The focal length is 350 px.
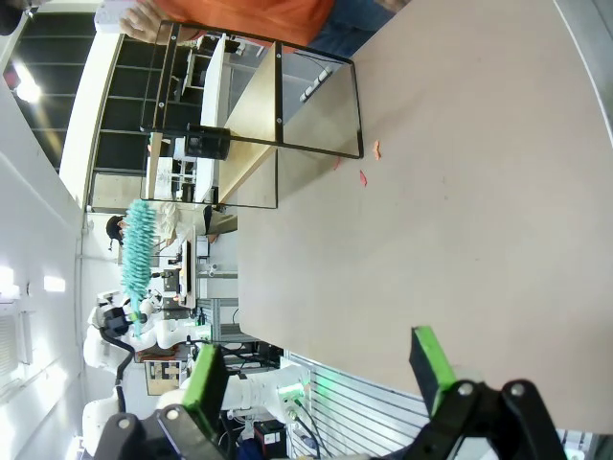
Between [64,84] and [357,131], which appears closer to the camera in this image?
[357,131]

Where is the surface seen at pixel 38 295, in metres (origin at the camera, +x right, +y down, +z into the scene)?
(-3.163, 0.690, 3.140)

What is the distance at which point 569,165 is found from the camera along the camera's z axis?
0.845 ft

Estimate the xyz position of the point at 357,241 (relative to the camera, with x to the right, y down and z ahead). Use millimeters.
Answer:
(87, 8, 587)

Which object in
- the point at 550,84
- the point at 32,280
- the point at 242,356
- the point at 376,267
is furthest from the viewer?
the point at 32,280

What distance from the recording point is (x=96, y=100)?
4.790 metres

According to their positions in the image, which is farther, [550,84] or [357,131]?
[357,131]

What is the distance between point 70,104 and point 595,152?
659.5 cm

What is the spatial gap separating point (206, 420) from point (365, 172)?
0.515 meters

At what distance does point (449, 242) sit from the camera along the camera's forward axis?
403 mm

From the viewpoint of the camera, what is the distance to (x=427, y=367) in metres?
0.112

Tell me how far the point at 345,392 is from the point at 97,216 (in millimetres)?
5773

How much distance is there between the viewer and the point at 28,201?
2.744m

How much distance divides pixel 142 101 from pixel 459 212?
20.930ft

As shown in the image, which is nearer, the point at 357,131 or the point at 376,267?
the point at 376,267

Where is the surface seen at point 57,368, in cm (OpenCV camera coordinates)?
(-343.9, 181.3, 361.6)

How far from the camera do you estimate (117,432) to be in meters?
0.085

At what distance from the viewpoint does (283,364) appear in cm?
118.8

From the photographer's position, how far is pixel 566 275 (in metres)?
0.260

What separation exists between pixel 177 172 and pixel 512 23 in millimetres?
4997

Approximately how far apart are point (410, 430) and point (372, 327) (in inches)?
11.43

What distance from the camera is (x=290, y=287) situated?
2.737ft

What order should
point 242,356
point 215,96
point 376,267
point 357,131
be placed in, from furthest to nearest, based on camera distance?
point 242,356
point 215,96
point 357,131
point 376,267
